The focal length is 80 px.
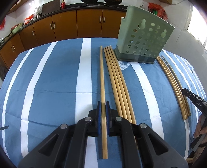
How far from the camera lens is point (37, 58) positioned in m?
0.180

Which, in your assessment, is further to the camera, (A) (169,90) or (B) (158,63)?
(B) (158,63)

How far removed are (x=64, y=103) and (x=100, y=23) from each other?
1.254 meters

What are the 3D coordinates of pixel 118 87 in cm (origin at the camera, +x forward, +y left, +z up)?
(14.4, -2.8, -0.5)

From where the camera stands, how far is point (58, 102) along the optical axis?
12.0 cm

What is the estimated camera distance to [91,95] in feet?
0.442

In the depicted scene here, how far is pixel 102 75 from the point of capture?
6.14 inches

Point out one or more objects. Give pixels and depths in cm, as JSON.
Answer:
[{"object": "green perforated utensil holder", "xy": [143, 37], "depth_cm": 13.7}, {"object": "single chopstick", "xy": [102, 80], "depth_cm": 14.9}]

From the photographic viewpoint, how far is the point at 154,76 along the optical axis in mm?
178

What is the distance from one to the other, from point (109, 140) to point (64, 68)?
16.9 cm

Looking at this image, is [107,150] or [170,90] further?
[170,90]

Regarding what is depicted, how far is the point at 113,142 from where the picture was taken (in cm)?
9.5

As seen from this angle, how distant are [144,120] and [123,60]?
0.492 ft

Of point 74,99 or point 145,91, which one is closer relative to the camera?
point 74,99

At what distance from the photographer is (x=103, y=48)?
221 mm

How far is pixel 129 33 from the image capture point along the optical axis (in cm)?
13.2

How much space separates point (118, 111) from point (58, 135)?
0.095 metres

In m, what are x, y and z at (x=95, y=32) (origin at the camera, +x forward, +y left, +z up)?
(1.064, 0.132, 0.817)
